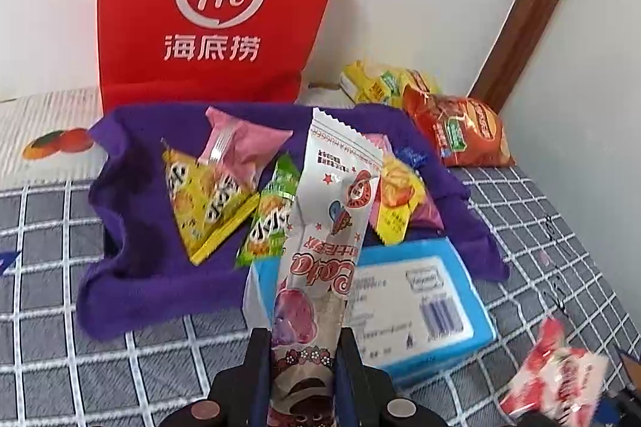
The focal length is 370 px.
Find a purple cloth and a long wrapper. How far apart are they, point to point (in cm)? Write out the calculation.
Purple cloth: pixel (145, 279), depth ≈ 21.1 cm
Long wrapper: pixel (341, 163), depth ≈ 11.2 cm
Difference across the image ≈ 11.7 cm
Depth difference = 21.1 − 11.2 = 9.9 cm
Straight-line distance = √(difference across the image² + depth difference²) = √(11.7² + 9.9²) = 15.3 cm
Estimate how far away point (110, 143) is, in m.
0.274
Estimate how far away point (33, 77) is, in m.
0.337
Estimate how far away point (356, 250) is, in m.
0.117
